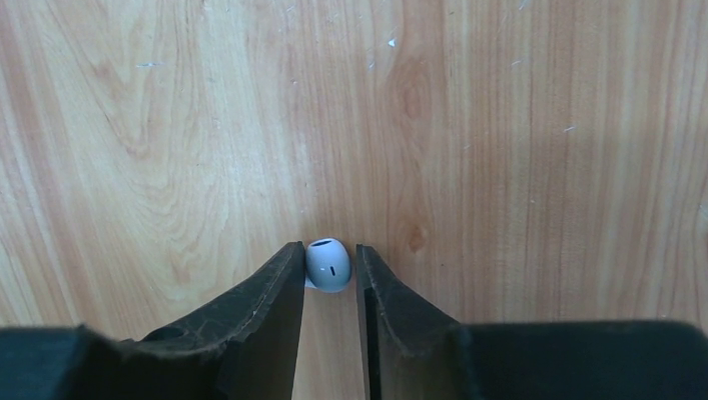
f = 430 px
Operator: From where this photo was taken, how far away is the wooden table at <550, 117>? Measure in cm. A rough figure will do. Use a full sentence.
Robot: Seen from the camera, the wooden table at <550, 117> lies at a depth of 13 centimetres.
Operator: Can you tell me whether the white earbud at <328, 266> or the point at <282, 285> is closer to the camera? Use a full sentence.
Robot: Of the white earbud at <328, 266> and the point at <282, 285>, the camera is closer to the point at <282, 285>.
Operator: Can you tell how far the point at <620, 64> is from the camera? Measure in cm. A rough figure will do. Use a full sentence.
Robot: From the viewpoint of this photo, the point at <620, 64> is 12 centimetres away.
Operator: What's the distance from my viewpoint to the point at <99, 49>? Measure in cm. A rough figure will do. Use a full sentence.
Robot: The photo places the point at <99, 49> at a depth of 14 centimetres.
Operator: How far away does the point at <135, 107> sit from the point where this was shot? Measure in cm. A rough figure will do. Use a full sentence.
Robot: The z-distance from the camera to the point at <135, 107> is 15 centimetres.
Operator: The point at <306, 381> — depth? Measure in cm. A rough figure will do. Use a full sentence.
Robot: The distance from the camera to the point at <306, 381> is 17 centimetres.
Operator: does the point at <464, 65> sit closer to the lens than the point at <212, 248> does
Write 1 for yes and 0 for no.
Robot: 1
